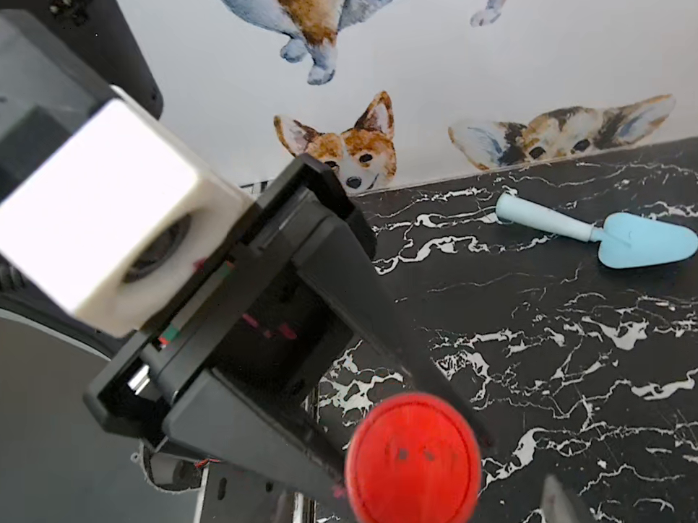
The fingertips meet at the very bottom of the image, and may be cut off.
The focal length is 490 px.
Question: Tell me the gap between the fingertips and the red lid at (414, 448). Report lengths in millimeters. Roughly is fine. Say it as you would aloud.
Answer: Nineteen millimetres

